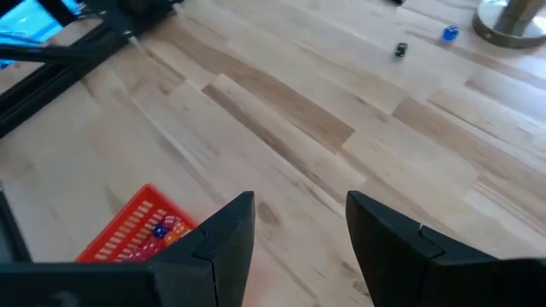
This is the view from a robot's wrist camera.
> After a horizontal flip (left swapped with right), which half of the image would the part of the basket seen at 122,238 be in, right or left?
right
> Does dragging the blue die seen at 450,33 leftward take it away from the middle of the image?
no
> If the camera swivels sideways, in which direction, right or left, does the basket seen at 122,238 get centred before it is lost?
left
